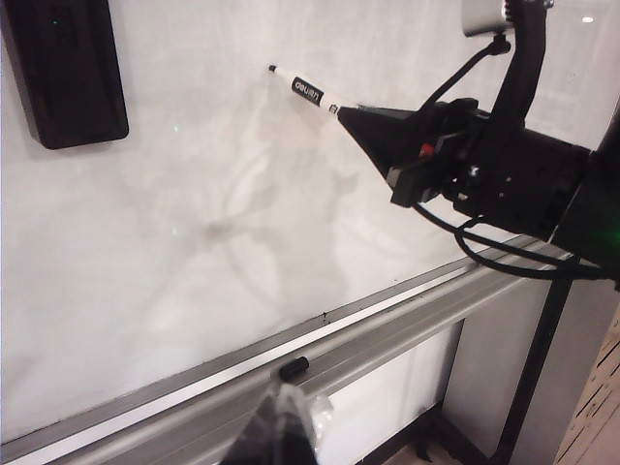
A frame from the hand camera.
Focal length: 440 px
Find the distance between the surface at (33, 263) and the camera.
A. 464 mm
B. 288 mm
B.

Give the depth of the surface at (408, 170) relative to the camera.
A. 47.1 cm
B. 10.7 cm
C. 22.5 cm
C.

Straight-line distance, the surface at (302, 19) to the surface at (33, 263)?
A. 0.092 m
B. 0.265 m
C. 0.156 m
B.

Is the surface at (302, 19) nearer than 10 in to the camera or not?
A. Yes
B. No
B.

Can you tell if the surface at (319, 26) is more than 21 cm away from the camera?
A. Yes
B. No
A.

